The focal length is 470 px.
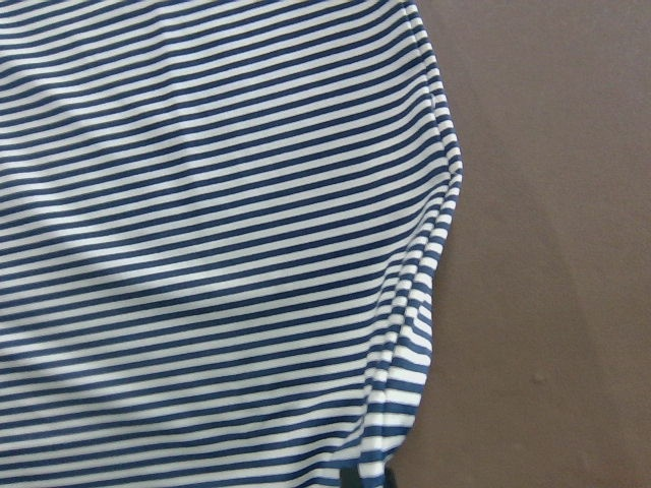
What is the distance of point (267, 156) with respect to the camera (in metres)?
0.216

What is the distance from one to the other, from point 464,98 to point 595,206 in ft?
0.235

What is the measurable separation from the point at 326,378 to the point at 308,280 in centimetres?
4.3

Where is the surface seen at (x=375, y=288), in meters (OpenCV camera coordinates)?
(0.021, 0.020, 0.203)

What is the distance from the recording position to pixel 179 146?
0.221m

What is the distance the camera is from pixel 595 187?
196mm

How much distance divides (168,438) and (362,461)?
0.310 feet

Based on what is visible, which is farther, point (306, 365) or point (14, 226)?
point (14, 226)

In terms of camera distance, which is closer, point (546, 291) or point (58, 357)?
point (546, 291)

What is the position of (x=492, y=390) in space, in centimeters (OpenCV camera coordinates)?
(6.9, 6.2, 19.5)

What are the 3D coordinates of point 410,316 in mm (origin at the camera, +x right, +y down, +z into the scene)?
(33, 29, 185)

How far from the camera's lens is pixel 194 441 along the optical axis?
204 mm

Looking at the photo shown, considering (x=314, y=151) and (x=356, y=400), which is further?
(x=314, y=151)

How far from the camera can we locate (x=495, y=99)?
0.669ft

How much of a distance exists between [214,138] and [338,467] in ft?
0.498

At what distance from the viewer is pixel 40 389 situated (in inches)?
8.46

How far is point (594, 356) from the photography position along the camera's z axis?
19.1cm

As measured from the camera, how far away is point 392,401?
6.90 inches

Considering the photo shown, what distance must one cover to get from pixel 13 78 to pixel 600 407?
0.312 m

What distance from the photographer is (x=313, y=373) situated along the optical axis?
0.201m

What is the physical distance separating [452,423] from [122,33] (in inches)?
9.43
